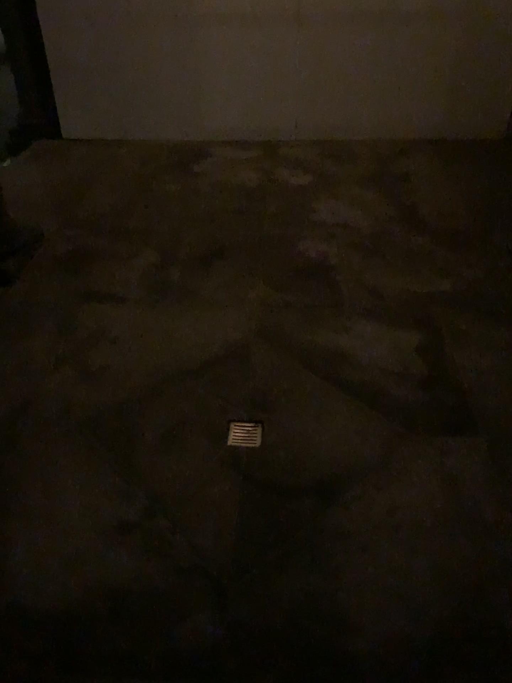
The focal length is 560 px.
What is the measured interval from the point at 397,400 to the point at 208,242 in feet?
6.21

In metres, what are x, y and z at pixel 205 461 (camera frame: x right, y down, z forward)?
(-0.20, 0.51, 2.24)

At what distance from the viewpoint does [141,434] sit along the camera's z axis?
7.78ft

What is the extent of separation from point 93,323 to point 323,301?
1285 mm

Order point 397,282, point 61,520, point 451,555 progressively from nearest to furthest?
point 451,555, point 61,520, point 397,282

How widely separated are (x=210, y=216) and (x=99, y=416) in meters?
2.19

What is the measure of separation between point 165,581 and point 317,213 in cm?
305

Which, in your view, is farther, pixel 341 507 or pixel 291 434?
pixel 291 434

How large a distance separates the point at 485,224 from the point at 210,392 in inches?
101

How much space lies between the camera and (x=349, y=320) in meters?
3.06

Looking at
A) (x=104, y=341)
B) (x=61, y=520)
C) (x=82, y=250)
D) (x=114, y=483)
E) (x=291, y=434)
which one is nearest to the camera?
(x=61, y=520)

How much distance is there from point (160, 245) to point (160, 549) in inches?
93.2

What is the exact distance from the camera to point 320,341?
2908mm

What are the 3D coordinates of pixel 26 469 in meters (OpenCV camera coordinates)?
(-0.90, 0.53, 2.22)

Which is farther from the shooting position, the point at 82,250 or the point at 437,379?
the point at 82,250

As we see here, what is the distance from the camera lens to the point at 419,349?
9.27 ft

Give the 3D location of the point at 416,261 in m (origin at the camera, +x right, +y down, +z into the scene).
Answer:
(1.03, -0.46, 3.60)

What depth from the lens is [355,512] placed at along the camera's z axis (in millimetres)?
2035

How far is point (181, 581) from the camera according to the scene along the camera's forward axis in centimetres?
182

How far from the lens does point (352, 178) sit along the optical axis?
15.9ft

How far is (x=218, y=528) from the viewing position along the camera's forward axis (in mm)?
1984

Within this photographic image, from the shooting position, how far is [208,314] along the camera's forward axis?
3.13 m

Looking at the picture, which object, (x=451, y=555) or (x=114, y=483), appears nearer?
(x=451, y=555)
